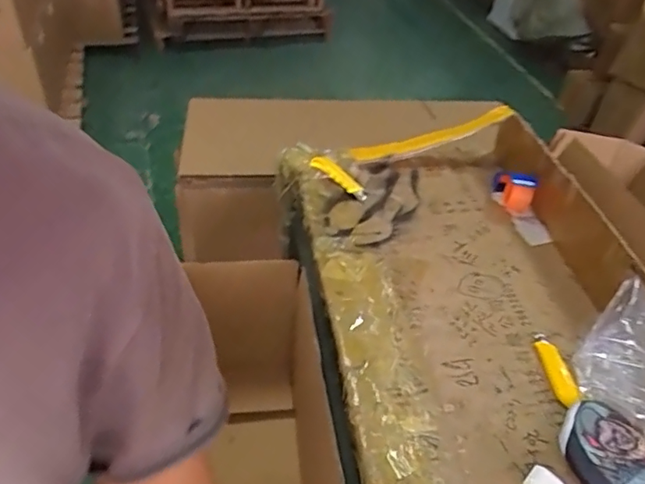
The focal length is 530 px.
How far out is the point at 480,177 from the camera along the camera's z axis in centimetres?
121.7

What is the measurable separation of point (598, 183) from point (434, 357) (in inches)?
22.67

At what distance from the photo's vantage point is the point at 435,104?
5.364 feet

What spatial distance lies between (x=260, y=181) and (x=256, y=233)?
0.154 metres

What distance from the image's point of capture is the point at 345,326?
2.941ft

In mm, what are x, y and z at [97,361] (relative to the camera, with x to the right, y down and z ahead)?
(-101, 53, 236)

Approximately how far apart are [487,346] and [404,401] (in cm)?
19.0

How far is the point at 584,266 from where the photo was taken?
103.5 cm

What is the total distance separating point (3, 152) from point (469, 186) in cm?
109.6

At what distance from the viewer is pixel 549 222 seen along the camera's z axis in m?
1.090

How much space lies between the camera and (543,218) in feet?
3.614

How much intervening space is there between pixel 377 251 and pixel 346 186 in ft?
0.602

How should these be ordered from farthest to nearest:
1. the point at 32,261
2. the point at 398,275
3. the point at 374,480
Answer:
the point at 398,275
the point at 374,480
the point at 32,261

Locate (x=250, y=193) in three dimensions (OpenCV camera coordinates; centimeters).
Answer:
(-18.8, -12.6, 137.6)

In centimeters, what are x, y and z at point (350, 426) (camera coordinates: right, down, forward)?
(4.3, 27.9, 79.6)

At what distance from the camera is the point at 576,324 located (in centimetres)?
91.9

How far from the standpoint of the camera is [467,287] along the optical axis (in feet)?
3.210

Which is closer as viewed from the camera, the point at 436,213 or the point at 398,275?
the point at 398,275

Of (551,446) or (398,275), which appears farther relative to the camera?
(398,275)

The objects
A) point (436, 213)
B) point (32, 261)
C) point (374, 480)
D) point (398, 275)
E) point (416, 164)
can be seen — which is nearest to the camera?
point (32, 261)

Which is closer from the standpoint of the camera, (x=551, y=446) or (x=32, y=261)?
(x=32, y=261)

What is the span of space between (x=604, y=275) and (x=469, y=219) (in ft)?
0.892

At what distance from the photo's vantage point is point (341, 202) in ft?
3.752
